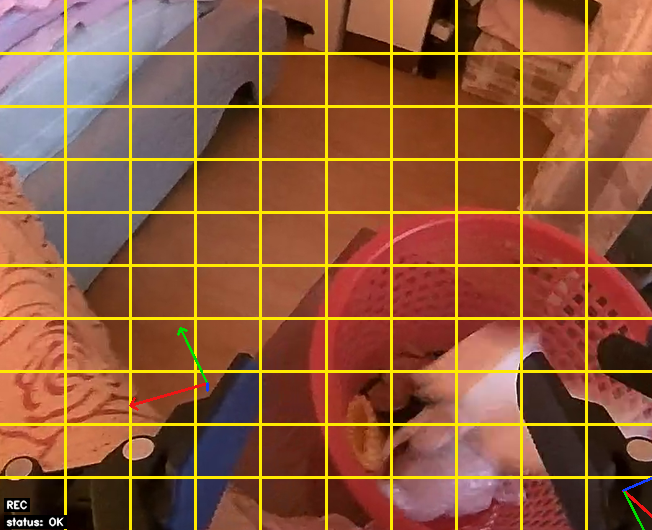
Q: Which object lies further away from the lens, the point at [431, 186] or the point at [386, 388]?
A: point at [431, 186]
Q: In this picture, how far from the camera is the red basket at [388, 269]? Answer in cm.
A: 24.5
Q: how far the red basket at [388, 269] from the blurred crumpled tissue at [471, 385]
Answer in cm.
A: 9.3
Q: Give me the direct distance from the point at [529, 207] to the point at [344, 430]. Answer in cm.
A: 79.2
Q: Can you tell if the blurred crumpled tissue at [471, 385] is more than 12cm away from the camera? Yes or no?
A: yes
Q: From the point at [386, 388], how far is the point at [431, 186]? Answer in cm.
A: 86.7
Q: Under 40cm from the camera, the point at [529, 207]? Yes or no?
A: no
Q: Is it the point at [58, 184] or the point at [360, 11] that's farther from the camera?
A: point at [360, 11]
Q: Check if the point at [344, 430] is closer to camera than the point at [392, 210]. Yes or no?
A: yes
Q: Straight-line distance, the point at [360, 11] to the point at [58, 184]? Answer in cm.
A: 112.1
